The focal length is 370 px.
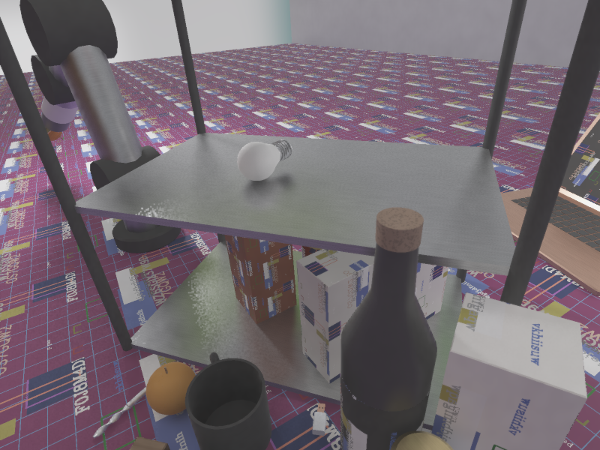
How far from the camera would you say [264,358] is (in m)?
0.510

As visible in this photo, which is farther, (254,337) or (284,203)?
(254,337)

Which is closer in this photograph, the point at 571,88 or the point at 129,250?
the point at 571,88

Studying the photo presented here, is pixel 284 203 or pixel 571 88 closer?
pixel 571 88

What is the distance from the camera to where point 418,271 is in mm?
482

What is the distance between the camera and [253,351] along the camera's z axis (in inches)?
20.52

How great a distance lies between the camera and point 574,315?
0.559 metres

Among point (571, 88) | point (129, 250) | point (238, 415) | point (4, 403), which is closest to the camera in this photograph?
point (571, 88)

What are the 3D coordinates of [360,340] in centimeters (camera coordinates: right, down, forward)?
(4.5, 8.7, 27.8)

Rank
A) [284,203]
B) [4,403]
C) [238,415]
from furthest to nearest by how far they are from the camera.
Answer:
[4,403] → [238,415] → [284,203]

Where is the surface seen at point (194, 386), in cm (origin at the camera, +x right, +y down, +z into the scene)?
(-11.6, 17.8, 40.6)

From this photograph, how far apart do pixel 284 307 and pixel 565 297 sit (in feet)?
1.476

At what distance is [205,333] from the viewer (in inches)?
21.86

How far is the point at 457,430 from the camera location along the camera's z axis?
0.937ft

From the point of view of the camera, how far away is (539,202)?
253 millimetres

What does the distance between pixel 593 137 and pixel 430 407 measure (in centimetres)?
77.9

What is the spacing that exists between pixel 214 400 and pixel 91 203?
0.275 meters

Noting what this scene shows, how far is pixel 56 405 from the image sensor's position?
475 mm

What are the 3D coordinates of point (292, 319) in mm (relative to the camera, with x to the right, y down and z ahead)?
(-11, 146, 570)

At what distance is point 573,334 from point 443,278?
0.896 feet

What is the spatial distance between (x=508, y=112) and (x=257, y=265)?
57.45 inches

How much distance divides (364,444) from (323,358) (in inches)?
5.62

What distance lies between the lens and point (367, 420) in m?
0.301
